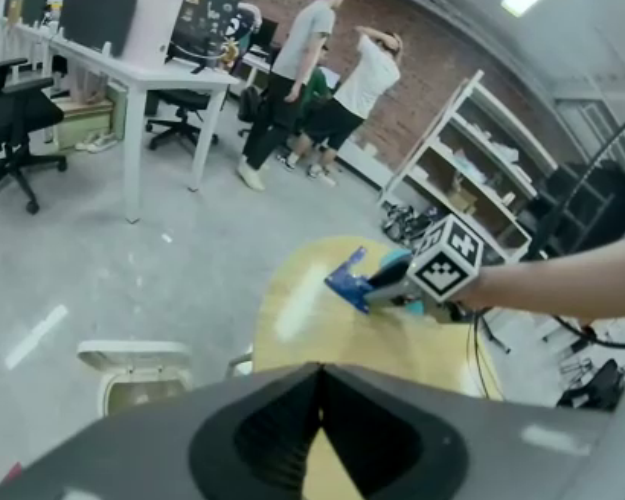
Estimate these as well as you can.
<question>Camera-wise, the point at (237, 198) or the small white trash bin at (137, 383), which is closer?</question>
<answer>the small white trash bin at (137, 383)</answer>
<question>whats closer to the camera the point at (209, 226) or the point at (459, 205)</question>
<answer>the point at (209, 226)</answer>
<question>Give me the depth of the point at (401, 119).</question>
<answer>2.83 m</answer>
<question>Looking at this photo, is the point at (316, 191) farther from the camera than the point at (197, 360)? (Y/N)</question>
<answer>Y</answer>
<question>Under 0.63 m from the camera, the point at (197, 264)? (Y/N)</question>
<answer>N</answer>
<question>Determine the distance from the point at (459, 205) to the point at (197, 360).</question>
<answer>3.04 m</answer>
